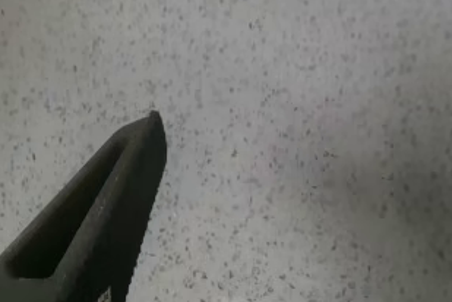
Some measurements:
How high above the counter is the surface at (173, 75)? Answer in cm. Approximately 0.0 cm
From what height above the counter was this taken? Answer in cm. Approximately 24.8 cm
